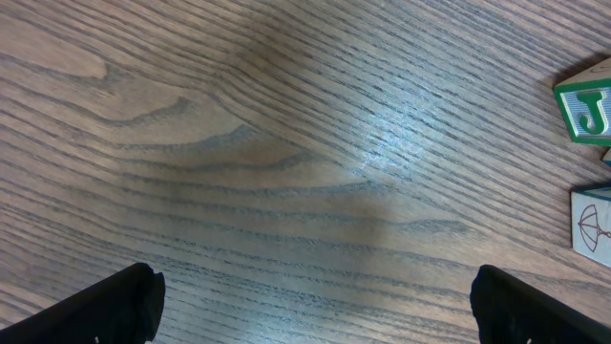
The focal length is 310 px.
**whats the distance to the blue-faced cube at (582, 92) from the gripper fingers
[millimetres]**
Roughly 136 millimetres.

